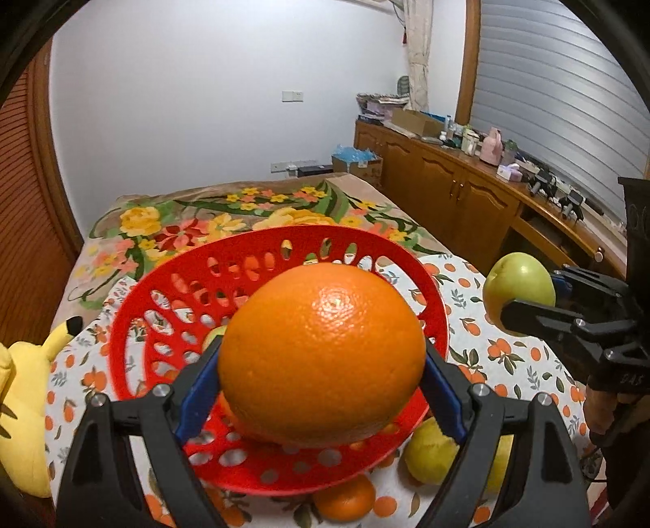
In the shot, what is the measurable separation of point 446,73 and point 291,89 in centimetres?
124.0

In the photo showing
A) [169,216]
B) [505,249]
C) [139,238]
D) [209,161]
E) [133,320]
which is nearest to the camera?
[133,320]

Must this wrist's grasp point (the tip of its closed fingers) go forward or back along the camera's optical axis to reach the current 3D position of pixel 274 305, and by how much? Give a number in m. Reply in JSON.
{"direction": "back", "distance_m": 0.052}

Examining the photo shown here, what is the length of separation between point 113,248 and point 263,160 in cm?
148.1

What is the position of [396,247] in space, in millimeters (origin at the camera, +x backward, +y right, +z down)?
(-216, 66, -20)

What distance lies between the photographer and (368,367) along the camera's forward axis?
0.225 feet

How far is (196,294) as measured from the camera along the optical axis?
0.23 metres

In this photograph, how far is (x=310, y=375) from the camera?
0.07 meters

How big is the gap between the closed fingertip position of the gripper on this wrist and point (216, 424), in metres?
0.12

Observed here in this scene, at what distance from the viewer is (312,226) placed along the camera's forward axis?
257mm

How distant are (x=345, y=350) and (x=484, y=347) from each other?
279 millimetres

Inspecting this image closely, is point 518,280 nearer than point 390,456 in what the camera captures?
Yes

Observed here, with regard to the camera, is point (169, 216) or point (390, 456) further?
point (169, 216)

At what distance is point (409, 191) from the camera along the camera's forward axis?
1627mm

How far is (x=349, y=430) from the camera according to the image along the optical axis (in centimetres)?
6.7

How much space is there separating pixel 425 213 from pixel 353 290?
1.66 meters

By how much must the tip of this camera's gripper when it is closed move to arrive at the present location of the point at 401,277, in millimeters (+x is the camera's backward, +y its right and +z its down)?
(-213, 113, -24)

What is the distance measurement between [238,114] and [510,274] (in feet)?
6.59

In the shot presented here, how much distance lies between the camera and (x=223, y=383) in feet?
0.26

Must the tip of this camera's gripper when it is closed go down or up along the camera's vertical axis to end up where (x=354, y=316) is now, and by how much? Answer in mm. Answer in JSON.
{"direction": "up", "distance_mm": 21}

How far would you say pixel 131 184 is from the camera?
147.2cm

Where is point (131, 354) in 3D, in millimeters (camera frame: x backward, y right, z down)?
(-215, -224, 99)

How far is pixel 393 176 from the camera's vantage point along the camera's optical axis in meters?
1.73

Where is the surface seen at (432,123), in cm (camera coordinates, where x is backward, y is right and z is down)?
(-136.4, 75.1, -99.4)

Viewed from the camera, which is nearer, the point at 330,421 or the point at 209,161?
the point at 330,421

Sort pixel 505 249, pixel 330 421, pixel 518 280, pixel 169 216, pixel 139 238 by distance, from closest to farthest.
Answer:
pixel 330 421, pixel 518 280, pixel 139 238, pixel 169 216, pixel 505 249

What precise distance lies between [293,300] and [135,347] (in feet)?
0.89
